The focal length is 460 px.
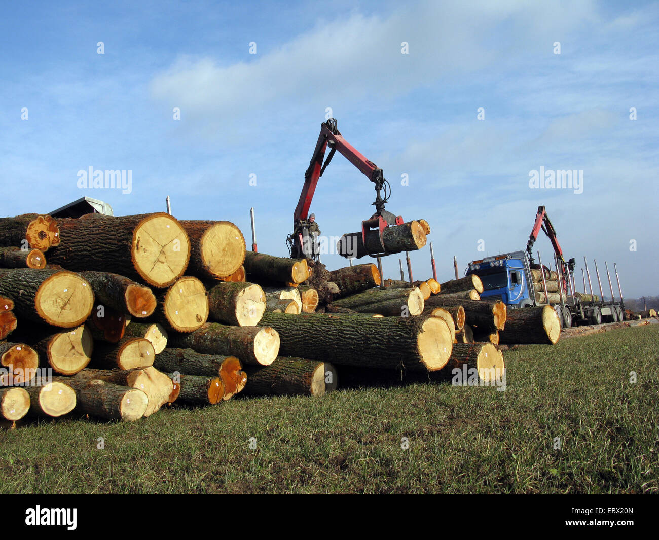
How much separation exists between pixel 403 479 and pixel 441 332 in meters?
3.74

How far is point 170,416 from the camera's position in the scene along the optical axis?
571 cm

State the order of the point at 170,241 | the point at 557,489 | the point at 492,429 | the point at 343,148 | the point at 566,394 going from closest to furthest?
the point at 557,489 < the point at 492,429 < the point at 566,394 < the point at 170,241 < the point at 343,148

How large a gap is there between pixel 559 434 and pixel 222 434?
3143 millimetres

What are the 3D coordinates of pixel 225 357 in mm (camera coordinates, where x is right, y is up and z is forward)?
(-1496, -1252, 6641)

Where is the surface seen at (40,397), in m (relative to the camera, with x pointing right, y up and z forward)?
(-3.39, -1.50, 5.43)

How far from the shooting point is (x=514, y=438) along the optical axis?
3934 millimetres

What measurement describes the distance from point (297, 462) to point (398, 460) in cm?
83

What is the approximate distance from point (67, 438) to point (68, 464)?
0.97 m

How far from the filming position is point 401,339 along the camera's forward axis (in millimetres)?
6582

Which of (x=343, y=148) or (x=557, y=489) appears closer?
(x=557, y=489)

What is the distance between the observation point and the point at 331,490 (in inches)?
130

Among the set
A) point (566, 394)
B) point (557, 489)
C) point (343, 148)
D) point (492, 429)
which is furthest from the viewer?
point (343, 148)

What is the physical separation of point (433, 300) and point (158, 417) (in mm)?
6467

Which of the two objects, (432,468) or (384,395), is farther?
(384,395)

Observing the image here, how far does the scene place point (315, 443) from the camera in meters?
4.22

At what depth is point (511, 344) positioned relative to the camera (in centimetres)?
1107

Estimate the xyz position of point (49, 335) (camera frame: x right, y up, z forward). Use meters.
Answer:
(-3.50, -0.82, 5.79)

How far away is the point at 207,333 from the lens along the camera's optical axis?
7.02 meters

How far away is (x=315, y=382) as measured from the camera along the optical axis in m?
6.66

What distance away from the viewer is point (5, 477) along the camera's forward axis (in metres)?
3.82

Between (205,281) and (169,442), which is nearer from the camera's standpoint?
(169,442)

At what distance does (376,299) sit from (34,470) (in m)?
6.58
